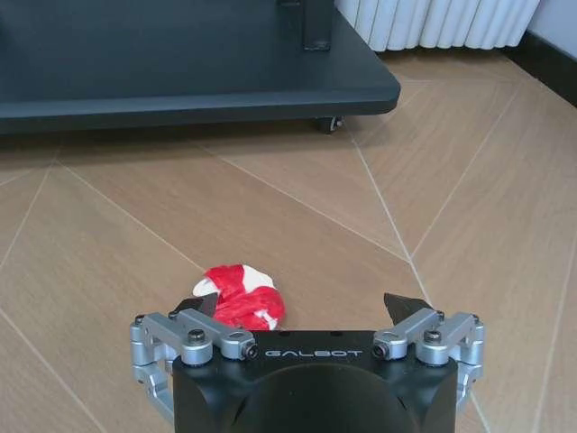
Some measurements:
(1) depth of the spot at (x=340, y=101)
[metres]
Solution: around 0.428 m
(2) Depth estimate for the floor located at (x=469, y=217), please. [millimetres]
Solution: around 418 mm
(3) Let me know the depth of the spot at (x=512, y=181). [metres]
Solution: around 0.469 m
